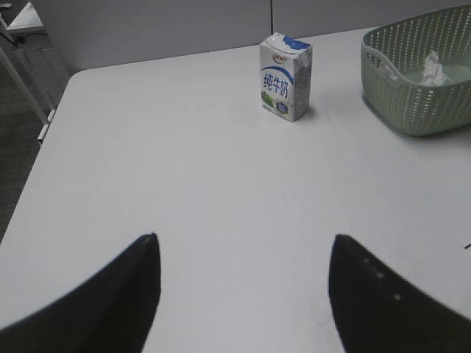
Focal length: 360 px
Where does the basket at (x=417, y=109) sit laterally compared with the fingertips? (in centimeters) Maybe 20.1 centimeters right.
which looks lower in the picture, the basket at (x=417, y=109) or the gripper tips In the picture, the gripper tips appear lower than the basket at (x=417, y=109).
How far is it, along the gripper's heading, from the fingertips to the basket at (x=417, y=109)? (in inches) 12.2 inches in the pointing direction.
